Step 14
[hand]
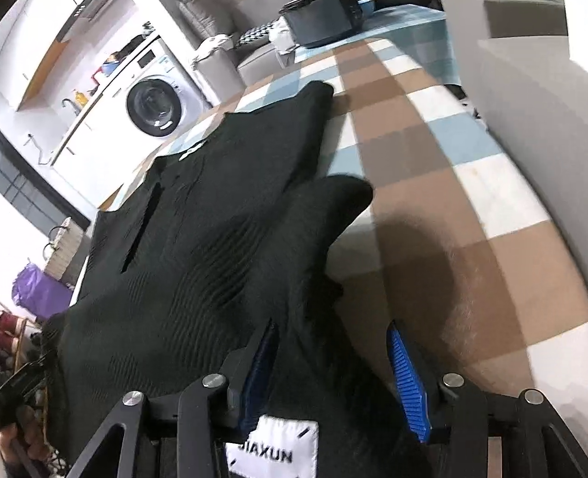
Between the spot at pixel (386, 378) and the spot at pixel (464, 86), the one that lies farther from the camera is the spot at pixel (464, 86).
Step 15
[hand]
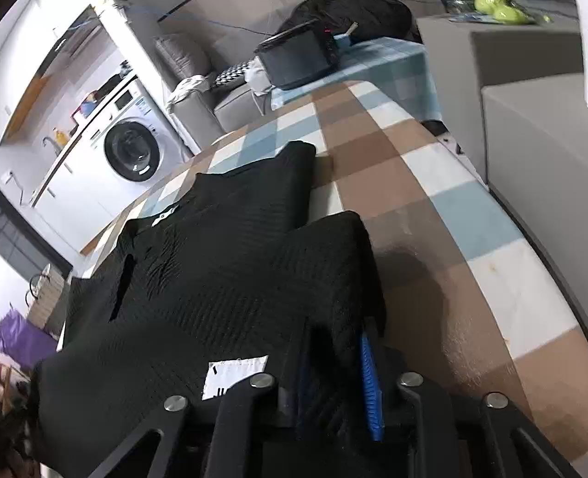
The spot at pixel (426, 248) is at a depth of 16.4 centimetres.
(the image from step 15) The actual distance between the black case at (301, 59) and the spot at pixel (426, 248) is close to 105.7 centimetres.
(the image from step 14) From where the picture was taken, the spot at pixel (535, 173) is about 16.0 centimetres away.
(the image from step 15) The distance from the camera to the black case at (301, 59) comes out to 94.3 centimetres.
